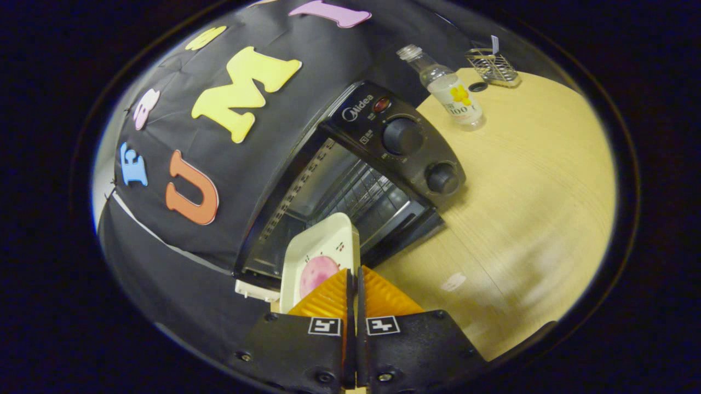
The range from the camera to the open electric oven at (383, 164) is 151 mm.
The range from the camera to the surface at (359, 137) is 131 mm.
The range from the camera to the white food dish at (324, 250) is 193 mm.
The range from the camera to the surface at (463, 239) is 176 mm.
